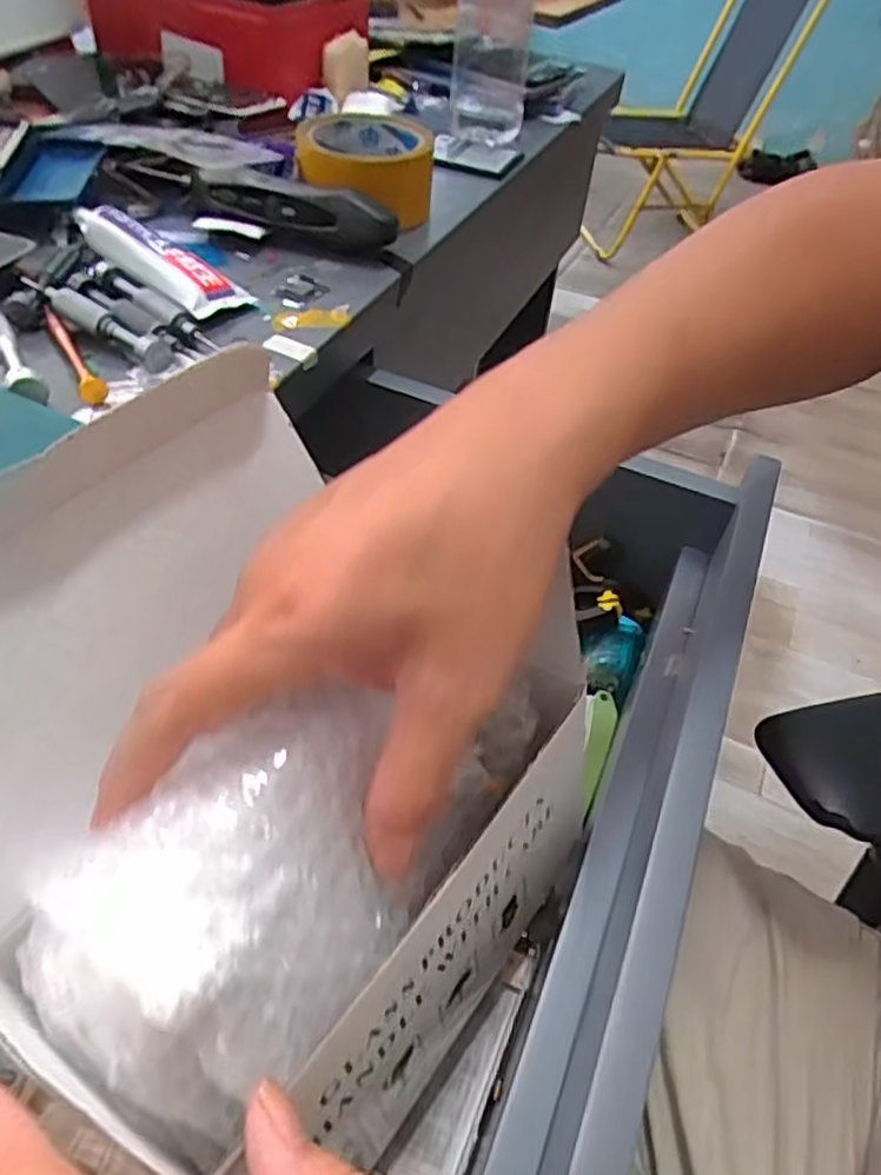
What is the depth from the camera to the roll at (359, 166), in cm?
56.1
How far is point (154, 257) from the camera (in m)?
0.451
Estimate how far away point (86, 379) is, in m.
0.395
